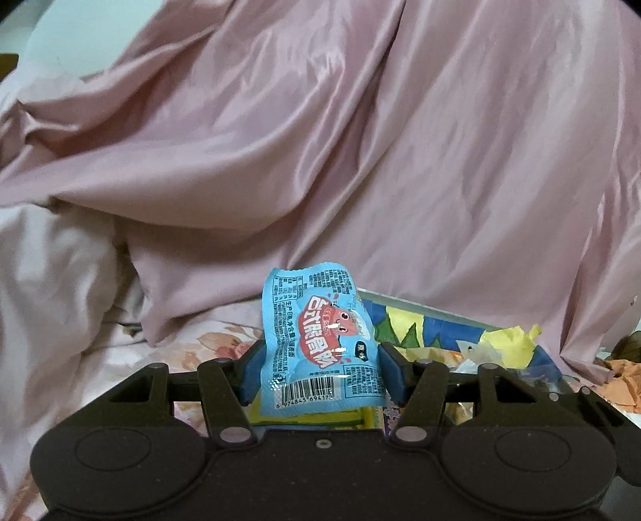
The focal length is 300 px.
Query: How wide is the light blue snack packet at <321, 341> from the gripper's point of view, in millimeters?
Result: 51 mm
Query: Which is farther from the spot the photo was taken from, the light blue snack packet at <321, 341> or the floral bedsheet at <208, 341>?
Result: The floral bedsheet
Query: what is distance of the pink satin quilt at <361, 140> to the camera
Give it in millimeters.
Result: 322 mm
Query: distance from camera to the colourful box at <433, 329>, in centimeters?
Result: 38.2 cm
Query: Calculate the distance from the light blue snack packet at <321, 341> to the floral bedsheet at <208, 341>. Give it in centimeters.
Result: 17.0 cm
